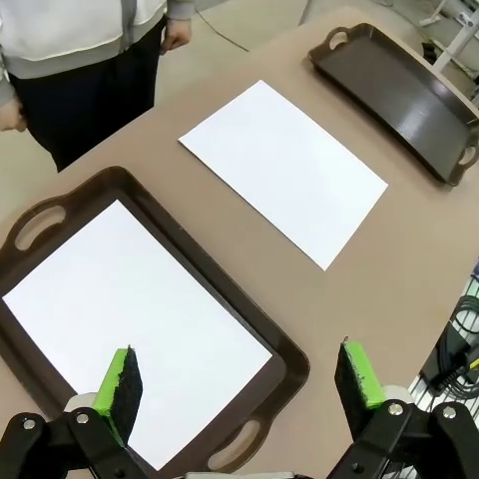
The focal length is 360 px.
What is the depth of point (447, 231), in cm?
57.8
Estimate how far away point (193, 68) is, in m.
1.801
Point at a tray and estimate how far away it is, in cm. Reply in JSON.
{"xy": [361, 60], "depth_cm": 69.0}
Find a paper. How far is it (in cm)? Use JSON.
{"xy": [265, 149], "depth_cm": 56.2}
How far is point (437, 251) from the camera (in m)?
0.558
